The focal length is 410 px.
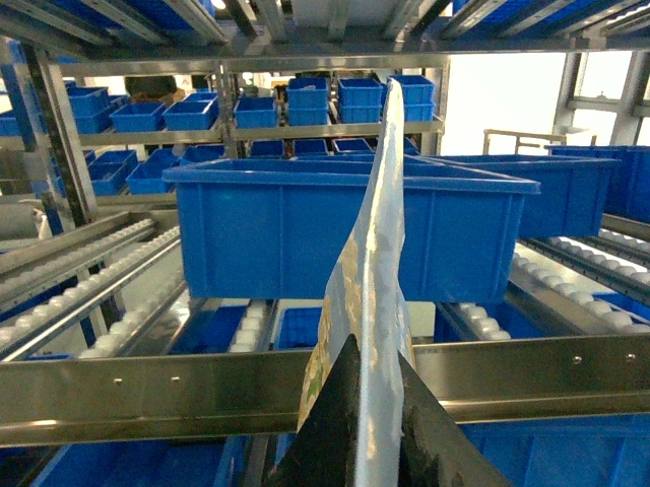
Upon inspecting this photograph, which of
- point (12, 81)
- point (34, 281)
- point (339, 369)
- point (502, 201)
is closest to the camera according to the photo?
point (339, 369)

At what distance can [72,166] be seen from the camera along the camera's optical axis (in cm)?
107.9

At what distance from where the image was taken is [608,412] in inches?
17.24

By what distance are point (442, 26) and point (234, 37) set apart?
52.8 cm

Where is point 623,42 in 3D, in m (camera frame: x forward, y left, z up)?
(1.093, -0.783, 0.573)

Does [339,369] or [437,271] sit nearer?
[339,369]

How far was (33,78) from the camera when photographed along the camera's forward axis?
0.968 meters

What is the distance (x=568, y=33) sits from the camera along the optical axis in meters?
1.059

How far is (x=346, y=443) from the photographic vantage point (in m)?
0.065

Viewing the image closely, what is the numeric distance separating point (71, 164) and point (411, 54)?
0.953m

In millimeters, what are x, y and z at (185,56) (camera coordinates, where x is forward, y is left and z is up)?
(1045, 385, 512)

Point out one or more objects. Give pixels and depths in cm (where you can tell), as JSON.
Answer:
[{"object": "flower gift bag", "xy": [371, 233]}, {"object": "blue bin", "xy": [306, 228], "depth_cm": 51.2}]

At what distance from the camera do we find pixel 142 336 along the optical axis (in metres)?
0.518

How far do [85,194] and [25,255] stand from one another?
323 mm

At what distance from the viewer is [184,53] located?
103.4 cm

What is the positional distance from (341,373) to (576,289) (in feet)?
2.042

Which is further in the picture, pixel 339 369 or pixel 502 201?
pixel 502 201

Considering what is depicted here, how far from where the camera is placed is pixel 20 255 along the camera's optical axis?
0.838 metres
